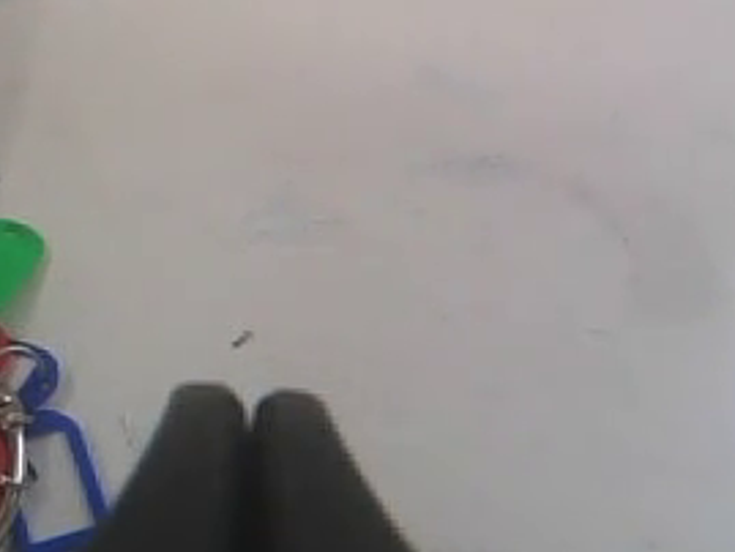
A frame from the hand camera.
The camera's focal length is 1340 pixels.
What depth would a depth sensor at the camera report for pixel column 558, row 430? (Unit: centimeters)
In camera coordinates, pixel column 558, row 430 has a depth of 34.1 centimetres.
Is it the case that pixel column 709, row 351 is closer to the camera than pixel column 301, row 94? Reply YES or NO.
YES.
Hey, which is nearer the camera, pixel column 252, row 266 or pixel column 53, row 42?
Looking at pixel column 252, row 266 and pixel column 53, row 42, the camera sits closer to pixel column 252, row 266.
